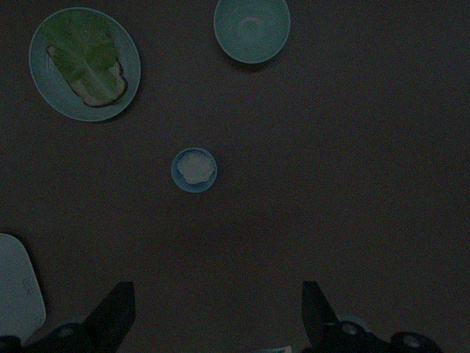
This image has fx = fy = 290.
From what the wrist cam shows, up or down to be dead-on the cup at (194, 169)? up
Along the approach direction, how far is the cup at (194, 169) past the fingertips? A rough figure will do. 374 mm
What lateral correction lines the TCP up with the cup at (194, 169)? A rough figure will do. left 71 mm
